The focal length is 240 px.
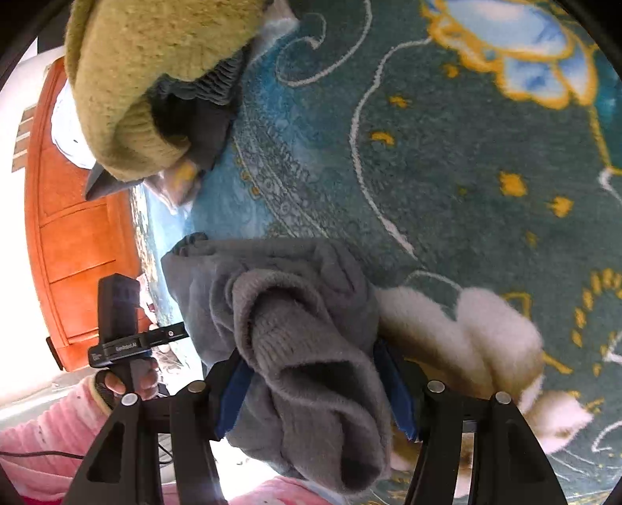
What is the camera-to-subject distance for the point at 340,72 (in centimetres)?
8.7

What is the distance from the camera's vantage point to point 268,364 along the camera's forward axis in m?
0.077

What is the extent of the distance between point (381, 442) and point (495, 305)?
0.240 ft

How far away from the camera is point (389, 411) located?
8.0 cm

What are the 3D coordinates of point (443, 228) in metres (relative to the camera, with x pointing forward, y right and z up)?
(0.076, 0.047, 0.009)

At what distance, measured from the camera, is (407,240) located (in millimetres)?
88

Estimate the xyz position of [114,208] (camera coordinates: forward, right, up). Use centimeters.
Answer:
(74.2, -79.5, 19.4)

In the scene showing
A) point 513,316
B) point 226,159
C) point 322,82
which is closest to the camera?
point 513,316

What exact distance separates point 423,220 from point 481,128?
41mm

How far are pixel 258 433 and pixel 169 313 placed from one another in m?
0.550

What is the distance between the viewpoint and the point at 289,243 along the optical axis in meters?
0.122

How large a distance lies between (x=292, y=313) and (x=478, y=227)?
0.073 meters

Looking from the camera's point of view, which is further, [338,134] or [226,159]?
[226,159]

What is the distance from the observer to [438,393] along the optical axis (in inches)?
2.61

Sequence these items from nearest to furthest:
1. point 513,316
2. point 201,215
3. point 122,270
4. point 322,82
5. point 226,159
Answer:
point 513,316 → point 322,82 → point 226,159 → point 201,215 → point 122,270

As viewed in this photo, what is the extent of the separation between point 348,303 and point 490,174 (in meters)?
0.077

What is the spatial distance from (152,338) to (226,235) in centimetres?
12.4

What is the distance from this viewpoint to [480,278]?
0.071 metres

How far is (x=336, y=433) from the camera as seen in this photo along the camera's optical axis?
80 mm

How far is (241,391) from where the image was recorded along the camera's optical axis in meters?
0.085

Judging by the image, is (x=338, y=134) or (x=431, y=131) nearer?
(x=431, y=131)

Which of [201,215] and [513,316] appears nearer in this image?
[513,316]

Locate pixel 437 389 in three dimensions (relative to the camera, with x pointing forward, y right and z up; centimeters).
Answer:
(6.9, 4.6, -4.9)
